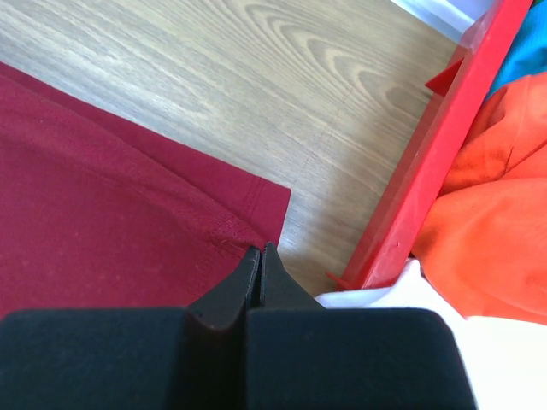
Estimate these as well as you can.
### Distance from camera to the point at (506, 166): does it exceed 20 cm?
No

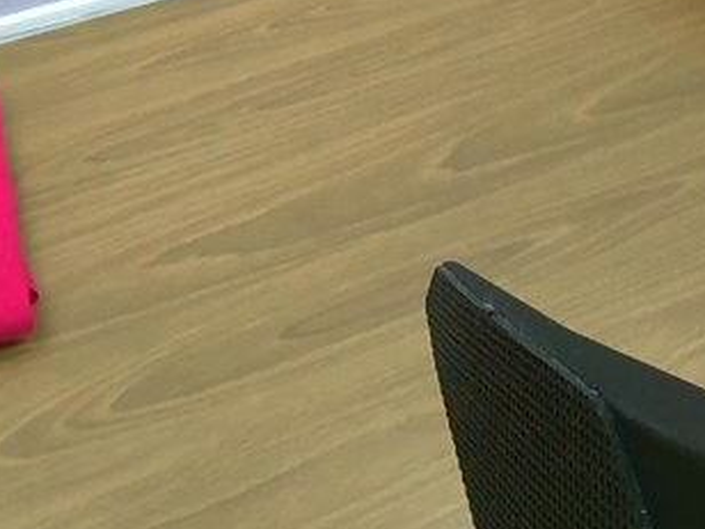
### Distance from camera to the point at (115, 449): does it exceed 30 cm?
Yes

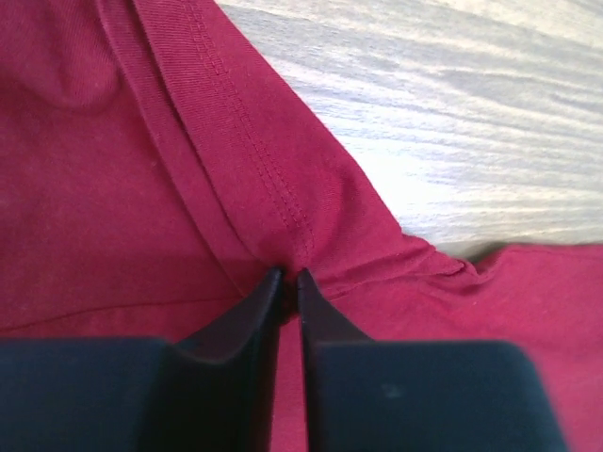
### Distance from camera to the point at (153, 121): does it exceed 8 cm?
Yes

